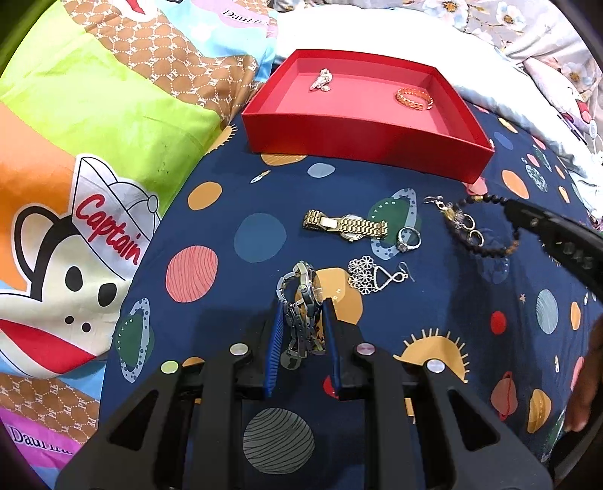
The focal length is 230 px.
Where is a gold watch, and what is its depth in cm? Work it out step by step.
Position in the image: (350, 227)
Edges: (303, 219), (386, 235)
Apparent size = sqrt((386 - 303)**2 + (235 - 219)**2) = 85 px
Actual size ~ 6.4 cm
Depth = focal length * actual size / apparent size = 230 * 6.4 / 85 = 17.3 cm
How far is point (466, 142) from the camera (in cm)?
15.0
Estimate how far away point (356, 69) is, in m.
0.30
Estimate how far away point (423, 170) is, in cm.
19.7
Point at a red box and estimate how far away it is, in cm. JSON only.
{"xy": [357, 120], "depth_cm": 16.6}
